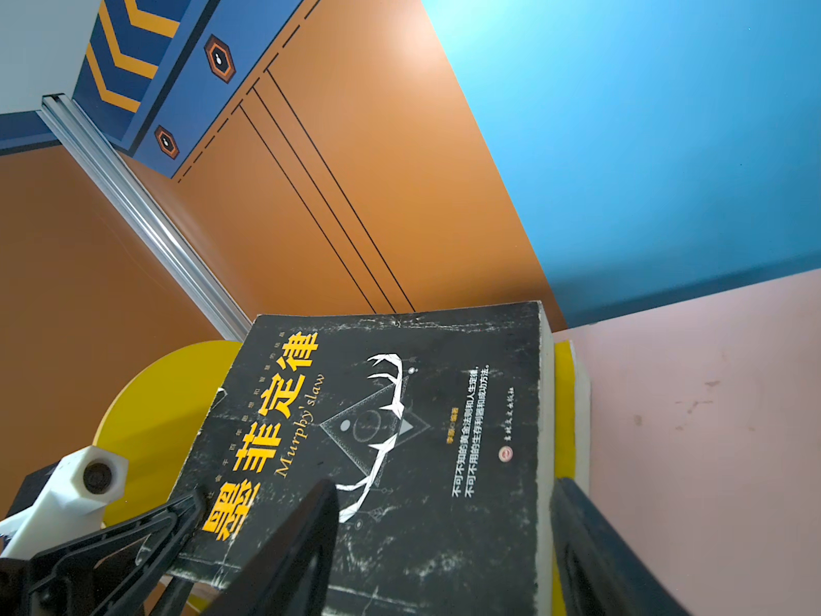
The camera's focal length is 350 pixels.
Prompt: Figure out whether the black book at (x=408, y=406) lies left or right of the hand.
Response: Left.

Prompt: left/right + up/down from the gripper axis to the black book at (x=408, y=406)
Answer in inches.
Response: It's 0.7 inches left and 1.8 inches down.

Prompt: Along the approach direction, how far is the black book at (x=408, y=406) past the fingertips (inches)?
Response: It's 3.2 inches.

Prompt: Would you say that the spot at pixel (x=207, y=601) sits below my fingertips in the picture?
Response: Yes.

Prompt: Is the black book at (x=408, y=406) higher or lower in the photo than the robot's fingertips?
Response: The black book at (x=408, y=406) is higher in the photo.

